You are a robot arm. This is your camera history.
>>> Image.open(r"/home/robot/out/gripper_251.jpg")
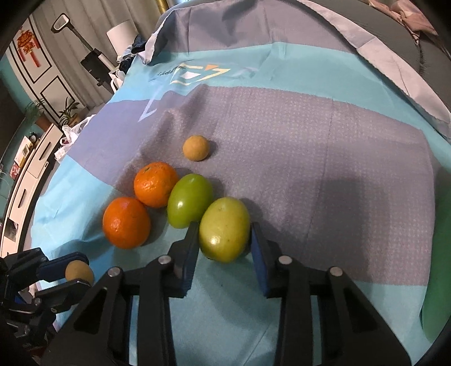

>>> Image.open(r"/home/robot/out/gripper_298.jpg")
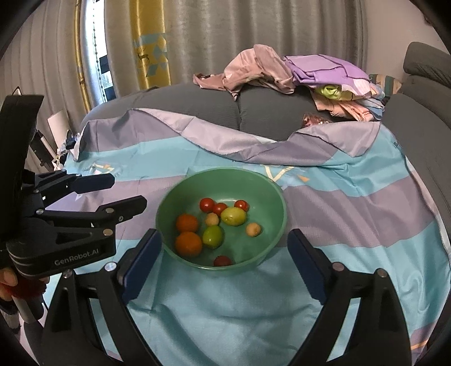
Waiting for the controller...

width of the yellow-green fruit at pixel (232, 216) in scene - 5 cm.
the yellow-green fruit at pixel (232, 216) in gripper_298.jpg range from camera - 31 cm.
